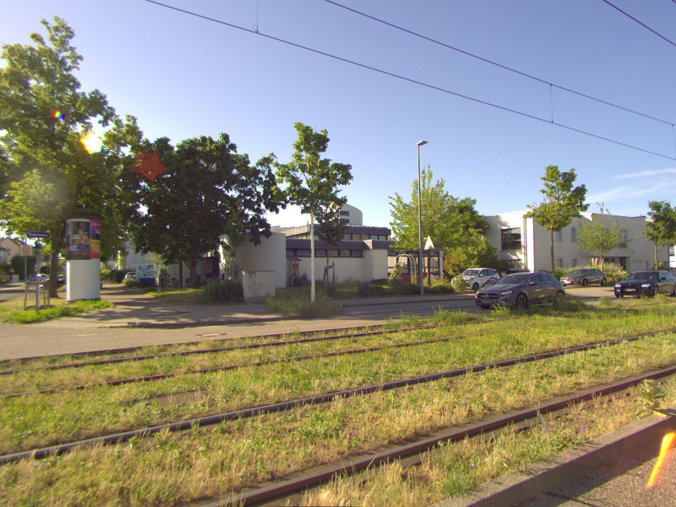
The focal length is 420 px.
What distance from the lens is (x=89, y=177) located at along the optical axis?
2277 centimetres

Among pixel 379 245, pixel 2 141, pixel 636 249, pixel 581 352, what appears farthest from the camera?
pixel 636 249

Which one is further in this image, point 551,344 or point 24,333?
point 24,333

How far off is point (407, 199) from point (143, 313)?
17561 mm

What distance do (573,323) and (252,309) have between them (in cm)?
995

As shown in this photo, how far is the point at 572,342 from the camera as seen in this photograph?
798cm

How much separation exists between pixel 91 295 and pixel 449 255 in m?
35.4

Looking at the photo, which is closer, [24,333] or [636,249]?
[24,333]

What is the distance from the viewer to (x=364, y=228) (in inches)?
1898

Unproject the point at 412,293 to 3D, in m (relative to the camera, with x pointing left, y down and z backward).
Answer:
(-4.03, 2.07, -22.74)

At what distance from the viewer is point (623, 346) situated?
7252 mm

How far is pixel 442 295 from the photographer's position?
2151 centimetres

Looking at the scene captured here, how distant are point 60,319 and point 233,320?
6.00 m

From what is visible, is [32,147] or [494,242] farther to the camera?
[494,242]

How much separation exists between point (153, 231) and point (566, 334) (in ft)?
64.8

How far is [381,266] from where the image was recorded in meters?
35.4

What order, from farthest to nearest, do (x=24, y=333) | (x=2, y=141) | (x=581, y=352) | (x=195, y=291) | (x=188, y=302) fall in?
(x=2, y=141)
(x=195, y=291)
(x=188, y=302)
(x=24, y=333)
(x=581, y=352)

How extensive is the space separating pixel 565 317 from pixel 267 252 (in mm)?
20553

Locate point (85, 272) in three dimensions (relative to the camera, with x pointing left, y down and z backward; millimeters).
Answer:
(11504, 815, -18370)

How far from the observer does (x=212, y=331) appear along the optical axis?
10556 mm

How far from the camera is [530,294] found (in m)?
16.9

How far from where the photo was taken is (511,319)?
11328 millimetres

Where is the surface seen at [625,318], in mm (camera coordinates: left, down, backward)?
(-7208, 1582, -10819)
